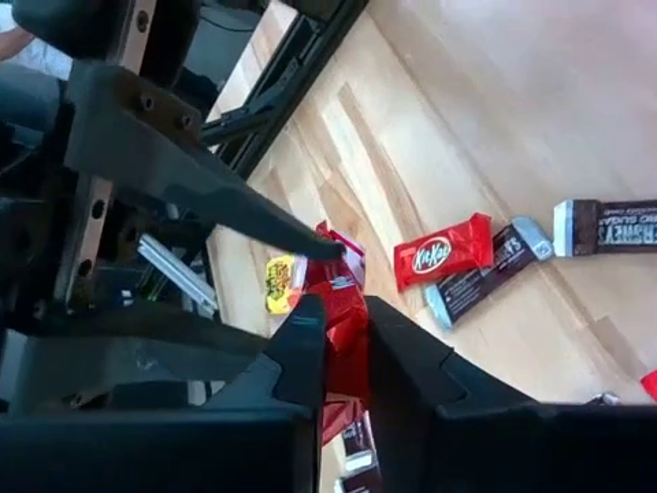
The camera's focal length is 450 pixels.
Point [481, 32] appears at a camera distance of 32.3 cm.
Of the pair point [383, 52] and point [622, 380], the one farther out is point [383, 52].
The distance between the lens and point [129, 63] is 13.8 cm.
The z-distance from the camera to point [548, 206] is 27.0 cm.
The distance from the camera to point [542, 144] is 27.7 cm.
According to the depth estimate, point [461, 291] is 29.9 cm from the camera.
